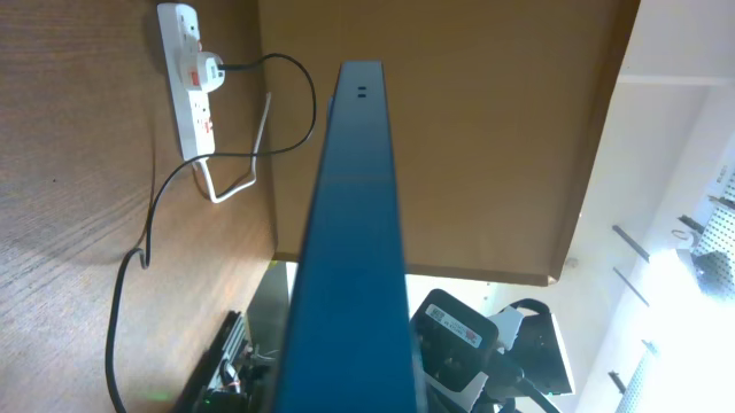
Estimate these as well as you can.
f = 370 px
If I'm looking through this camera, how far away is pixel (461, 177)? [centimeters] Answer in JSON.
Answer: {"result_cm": 93.5}
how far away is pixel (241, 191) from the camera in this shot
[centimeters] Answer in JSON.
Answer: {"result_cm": 77.1}
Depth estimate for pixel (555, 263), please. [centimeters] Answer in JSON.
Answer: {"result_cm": 101.4}
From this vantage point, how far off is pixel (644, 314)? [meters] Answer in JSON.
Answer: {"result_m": 2.655}
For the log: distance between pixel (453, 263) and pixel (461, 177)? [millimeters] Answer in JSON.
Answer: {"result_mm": 258}
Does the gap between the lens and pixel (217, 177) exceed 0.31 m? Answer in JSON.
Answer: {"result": true}
